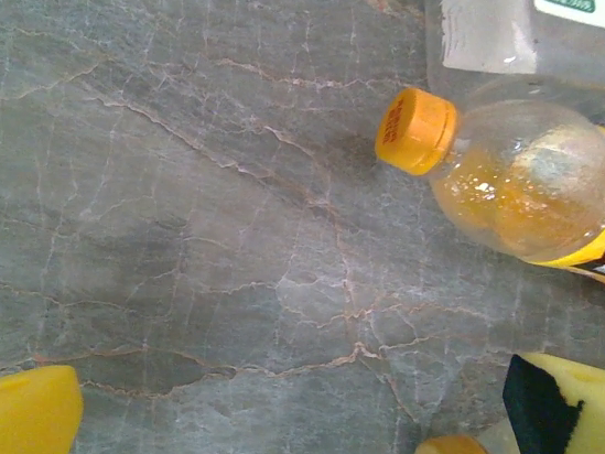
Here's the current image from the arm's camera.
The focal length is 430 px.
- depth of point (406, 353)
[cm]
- 19.9 centimeters
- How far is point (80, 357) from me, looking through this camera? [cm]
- 15.5 centimeters
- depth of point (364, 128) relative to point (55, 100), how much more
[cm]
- 4.2 centimeters
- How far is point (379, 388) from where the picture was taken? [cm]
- 19.4 centimeters
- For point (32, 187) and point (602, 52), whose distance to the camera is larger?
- point (602, 52)
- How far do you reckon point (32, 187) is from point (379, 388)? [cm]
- 16.2 centimeters
